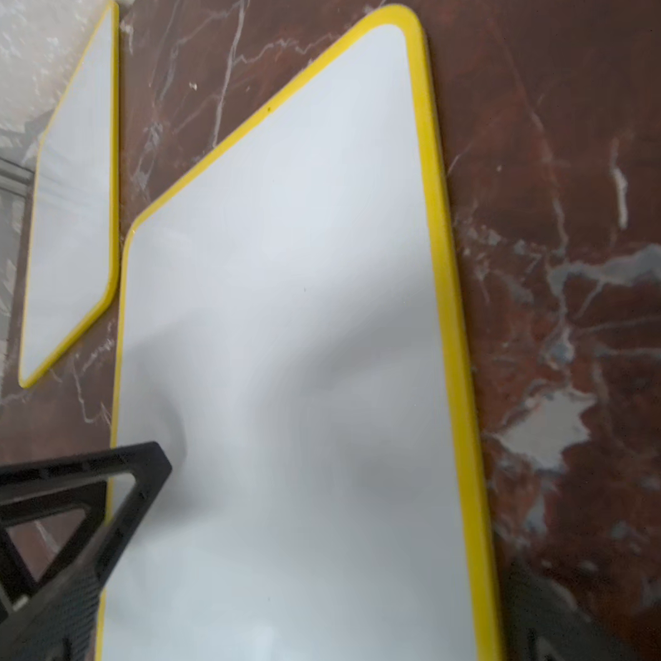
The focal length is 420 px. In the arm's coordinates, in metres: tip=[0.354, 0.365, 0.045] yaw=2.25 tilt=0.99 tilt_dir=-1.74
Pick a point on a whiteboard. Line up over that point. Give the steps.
Whiteboard: at (301, 593)
Going straight down, the gripper lands at: (386, 557)
Gap right in the picture ≈ -0.033 m
Gap up in the picture ≈ -0.016 m
Picture right, in the arm's axes = (cos(yaw), sin(yaw)) = (cos(2.25), sin(2.25)) = (-0.628, 0.778)
Picture up, in the arm's axes = (-sin(yaw), cos(yaw)) = (-0.778, -0.628)
Move = gap right × picture right + gap up × picture up = -0.033 × (-0.628, 0.778) + (-0.016) × (-0.778, -0.628) = (0.033, -0.016) m
Goal = tip + move = (0.354, 0.365) + (0.033, -0.016) = (0.387, 0.349) m
Distance to move = √(0.033² + (-0.016)²) = 0.037 m
Already lined up (within 0.02 m)? 0.037 ≥ 0.02, so no
